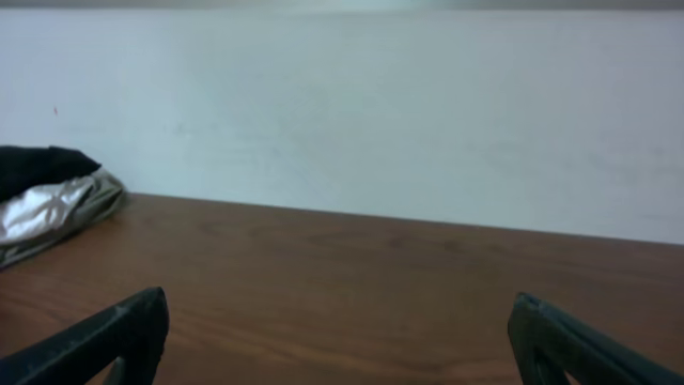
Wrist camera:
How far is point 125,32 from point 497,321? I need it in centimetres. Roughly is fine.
Close to 75 cm.
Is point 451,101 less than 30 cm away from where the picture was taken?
Nope.
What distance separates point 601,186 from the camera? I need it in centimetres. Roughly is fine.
56 cm.
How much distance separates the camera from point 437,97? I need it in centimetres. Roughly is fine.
Somewhere near 56 cm.
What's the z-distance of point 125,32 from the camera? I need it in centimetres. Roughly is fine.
The camera is 61 cm from point 125,32.
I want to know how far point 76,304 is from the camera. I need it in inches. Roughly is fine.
Point 76,304 sits about 17 in away.
